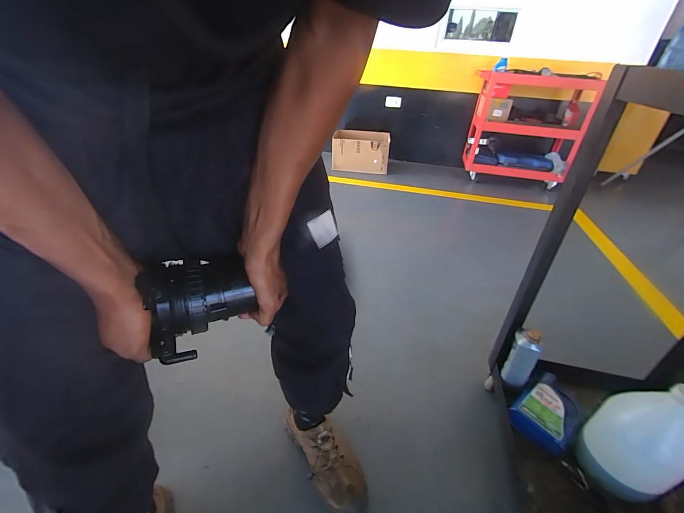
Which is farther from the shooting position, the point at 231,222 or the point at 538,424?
the point at 538,424

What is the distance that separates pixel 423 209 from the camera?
2372 mm

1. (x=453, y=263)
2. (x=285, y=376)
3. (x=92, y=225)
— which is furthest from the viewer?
(x=453, y=263)

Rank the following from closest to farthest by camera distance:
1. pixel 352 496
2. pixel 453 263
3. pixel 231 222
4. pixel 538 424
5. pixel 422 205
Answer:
pixel 231 222 → pixel 352 496 → pixel 538 424 → pixel 453 263 → pixel 422 205

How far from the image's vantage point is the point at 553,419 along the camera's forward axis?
0.814 metres

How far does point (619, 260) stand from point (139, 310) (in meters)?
2.245

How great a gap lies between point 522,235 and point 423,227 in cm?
74.6

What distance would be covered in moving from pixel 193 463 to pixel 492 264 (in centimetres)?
158.3

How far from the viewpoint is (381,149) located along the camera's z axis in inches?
93.10

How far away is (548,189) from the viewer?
2.264m

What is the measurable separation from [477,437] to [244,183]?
920 mm

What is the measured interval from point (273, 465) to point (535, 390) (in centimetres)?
73.3

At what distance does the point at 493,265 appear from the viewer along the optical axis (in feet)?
5.630

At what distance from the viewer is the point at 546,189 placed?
228.3cm

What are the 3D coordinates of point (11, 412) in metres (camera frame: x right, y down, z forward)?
(-0.299, 0.141, 0.289)

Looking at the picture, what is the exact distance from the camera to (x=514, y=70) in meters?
2.034

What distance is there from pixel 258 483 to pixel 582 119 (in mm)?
2551

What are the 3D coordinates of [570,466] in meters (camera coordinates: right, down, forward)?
(0.547, 0.502, 0.762)

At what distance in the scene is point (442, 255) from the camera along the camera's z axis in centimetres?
206.8

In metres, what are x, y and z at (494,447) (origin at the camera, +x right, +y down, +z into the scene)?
(0.400, 0.501, 0.838)

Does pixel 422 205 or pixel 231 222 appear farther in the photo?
pixel 422 205

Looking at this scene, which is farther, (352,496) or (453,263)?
(453,263)

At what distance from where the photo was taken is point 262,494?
2.479 feet
